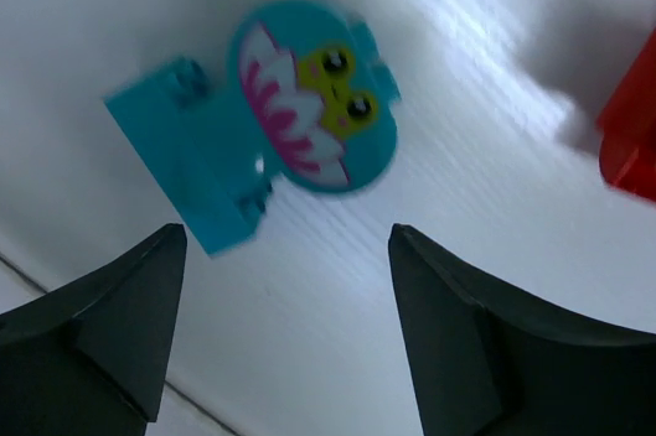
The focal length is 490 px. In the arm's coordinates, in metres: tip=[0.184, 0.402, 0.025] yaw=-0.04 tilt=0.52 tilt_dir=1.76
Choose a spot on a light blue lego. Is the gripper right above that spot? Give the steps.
Light blue lego: at (301, 113)
Going straight down, the gripper lands at: (300, 184)
Offset right in the image ≈ 0.004 m
Offset up in the image ≈ 0.036 m
Image right, in the arm's axes = (cos(yaw), sin(yaw)) = (cos(-0.04), sin(-0.04)) = (0.999, -0.040)
Image up, in the arm's axes = (-sin(yaw), cos(yaw)) = (0.040, 0.999)
Move = offset right × image right + offset up × image up = 0.004 × (0.999, -0.040) + 0.036 × (0.040, 0.999) = (0.005, 0.036) m
Goal = tip + move = (0.184, 0.402) + (0.005, 0.036) = (0.189, 0.438) m
Length of the move = √(0.005² + 0.036²) = 0.036 m
Lined up (within 0.02 m)? 0.036 ≥ 0.02, so no
